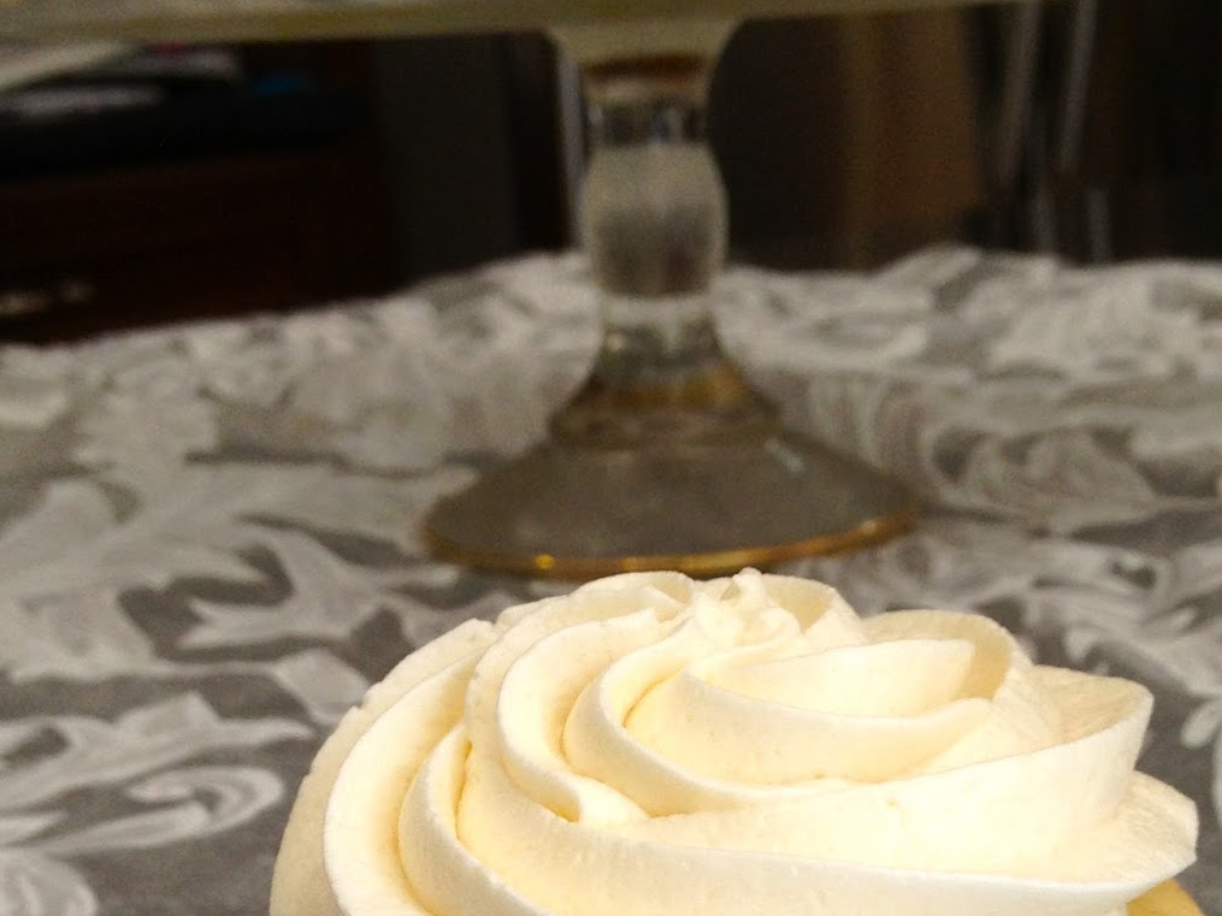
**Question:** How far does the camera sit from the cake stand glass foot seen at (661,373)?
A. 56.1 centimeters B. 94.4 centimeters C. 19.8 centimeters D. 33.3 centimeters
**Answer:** A

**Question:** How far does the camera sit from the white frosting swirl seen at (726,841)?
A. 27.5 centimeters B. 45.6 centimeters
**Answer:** A

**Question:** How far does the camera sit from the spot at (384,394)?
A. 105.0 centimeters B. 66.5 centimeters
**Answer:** B

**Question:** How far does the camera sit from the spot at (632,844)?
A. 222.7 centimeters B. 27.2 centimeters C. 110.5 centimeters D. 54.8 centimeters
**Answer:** B

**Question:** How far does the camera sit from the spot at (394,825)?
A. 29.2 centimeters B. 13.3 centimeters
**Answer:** A

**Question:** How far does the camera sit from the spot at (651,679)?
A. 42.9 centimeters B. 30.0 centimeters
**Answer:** B

